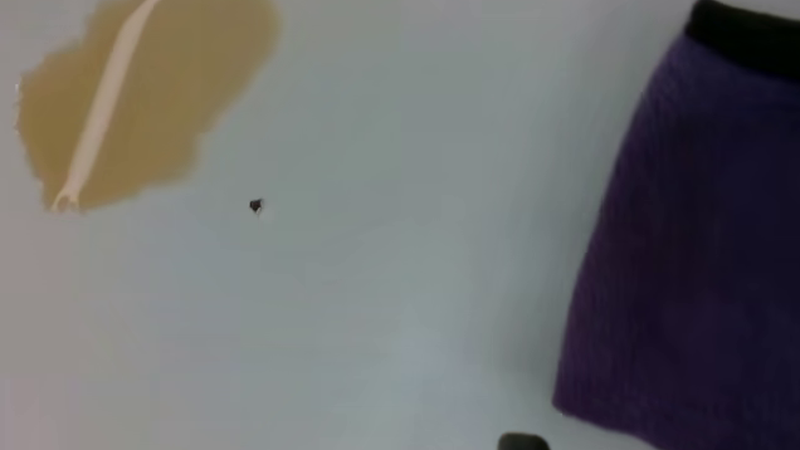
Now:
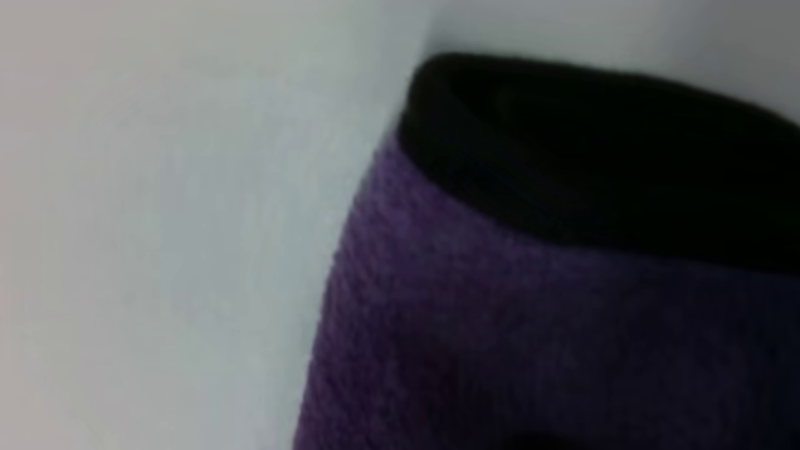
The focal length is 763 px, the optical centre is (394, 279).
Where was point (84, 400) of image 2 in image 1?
[463, 198]
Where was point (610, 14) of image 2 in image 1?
[770, 4]
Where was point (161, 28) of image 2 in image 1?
[539, 4]
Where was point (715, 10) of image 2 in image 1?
out of view
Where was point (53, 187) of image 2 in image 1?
[470, 81]
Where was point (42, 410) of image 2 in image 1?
[439, 203]
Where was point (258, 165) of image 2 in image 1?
[577, 73]
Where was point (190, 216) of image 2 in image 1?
[537, 99]
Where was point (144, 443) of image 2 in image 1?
[491, 225]
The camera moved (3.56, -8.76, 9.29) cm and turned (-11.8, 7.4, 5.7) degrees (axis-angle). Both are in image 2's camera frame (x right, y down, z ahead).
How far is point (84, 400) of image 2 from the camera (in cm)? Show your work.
Same point in image 1: (463, 198)
Lens distortion: small
Without the rotation = (463, 198) rotated by (11.8, -7.4, -5.7) degrees = (348, 32)
Parallax in y = 32 - 400 = -368 px
Pixels from centre = 32 - 279 = -247 px
Depth = (focal length * move down - pixels from centre * move ahead) / parallax = (763 * (-8.76) - (-247) * 9.29) / (-368) = (-6683.88 - (-2294.63)) / (-368) = -4389.25 / (-368) = 11.9 cm
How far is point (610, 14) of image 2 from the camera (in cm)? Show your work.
Same point in image 1: (770, 4)
Lens distortion: small
Without the rotation = (770, 4) rotated by (11.8, -7.4, -5.7) degrees = (648, -204)
Parallax in y = -204 - 14 = -218 px
Pixels from centre = -204 - 279 = -483 px
Depth = (focal length * move down - pixels from centre * move ahead) / parallax = (763 * (-8.76) - (-483) * 9.29) / (-218) = (-6683.88 - (-4487.07)) / (-218) = -2196.81 / (-218) = 10.1 cm
